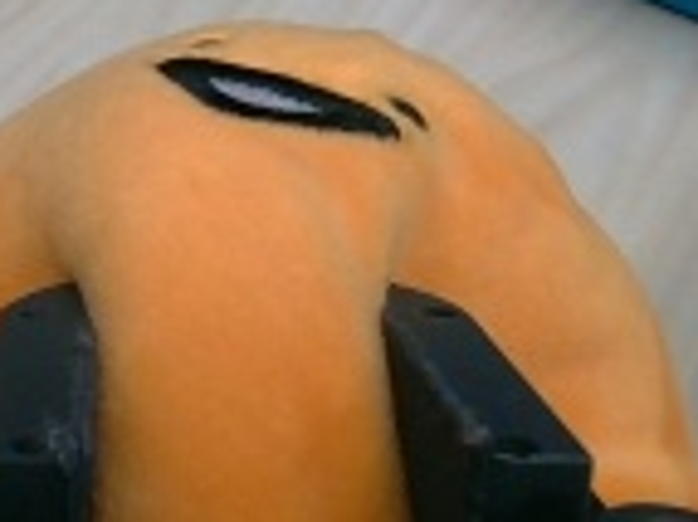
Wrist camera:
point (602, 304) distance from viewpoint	12.6 cm
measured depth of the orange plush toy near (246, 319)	9.0 cm
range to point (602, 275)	13.0 cm
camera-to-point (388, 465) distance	9.1 cm
